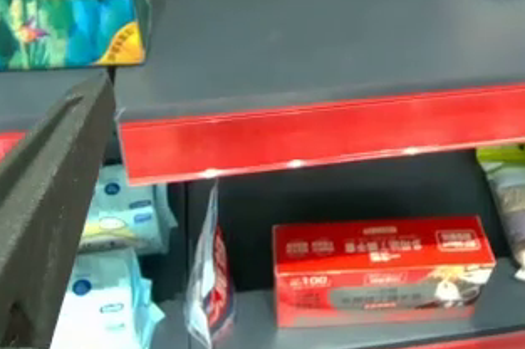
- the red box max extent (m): 0.239
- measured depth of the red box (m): 0.594
